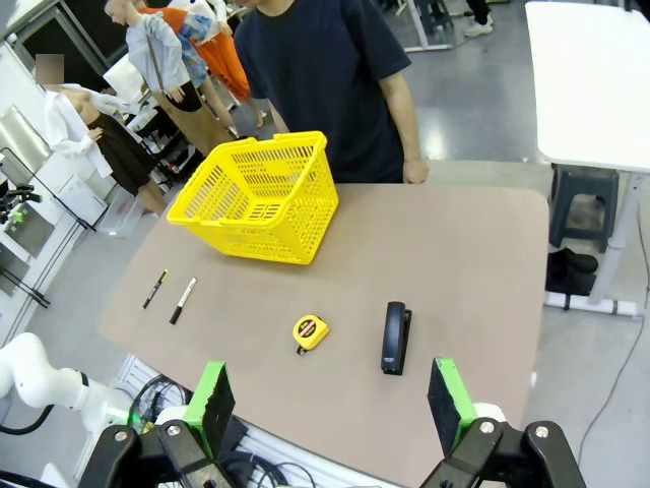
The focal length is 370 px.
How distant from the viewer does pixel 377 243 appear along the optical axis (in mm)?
758

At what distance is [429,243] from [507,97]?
7.140 ft

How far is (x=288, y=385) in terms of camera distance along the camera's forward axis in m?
0.651

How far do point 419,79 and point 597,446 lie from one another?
282.3 cm

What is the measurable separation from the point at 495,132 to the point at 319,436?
2.157 meters

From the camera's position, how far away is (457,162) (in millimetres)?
2069

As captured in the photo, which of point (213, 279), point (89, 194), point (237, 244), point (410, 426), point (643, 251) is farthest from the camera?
point (89, 194)

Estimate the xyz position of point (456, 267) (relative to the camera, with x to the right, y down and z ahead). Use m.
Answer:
(0.241, 0.026, 0.651)

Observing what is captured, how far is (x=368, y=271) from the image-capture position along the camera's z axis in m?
0.727

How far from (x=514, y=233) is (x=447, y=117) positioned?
6.533ft

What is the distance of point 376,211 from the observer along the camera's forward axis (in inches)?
31.88

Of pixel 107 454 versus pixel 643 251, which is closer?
pixel 107 454

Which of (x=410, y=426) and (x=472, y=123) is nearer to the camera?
(x=410, y=426)

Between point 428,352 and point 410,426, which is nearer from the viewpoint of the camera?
point 410,426

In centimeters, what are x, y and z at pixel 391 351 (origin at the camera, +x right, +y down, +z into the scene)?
(10.5, 15.5, 56.8)

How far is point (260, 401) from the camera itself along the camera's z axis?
2.147 ft

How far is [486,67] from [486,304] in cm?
273.0

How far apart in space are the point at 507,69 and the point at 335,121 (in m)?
2.362

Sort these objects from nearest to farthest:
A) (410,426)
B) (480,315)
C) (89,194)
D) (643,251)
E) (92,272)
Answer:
(410,426)
(480,315)
(643,251)
(92,272)
(89,194)

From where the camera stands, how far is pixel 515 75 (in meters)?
2.352

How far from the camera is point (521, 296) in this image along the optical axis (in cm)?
56.7

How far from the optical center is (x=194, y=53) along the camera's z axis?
213.3cm

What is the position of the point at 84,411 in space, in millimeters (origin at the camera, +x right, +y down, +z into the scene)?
(-667, 435, 802)
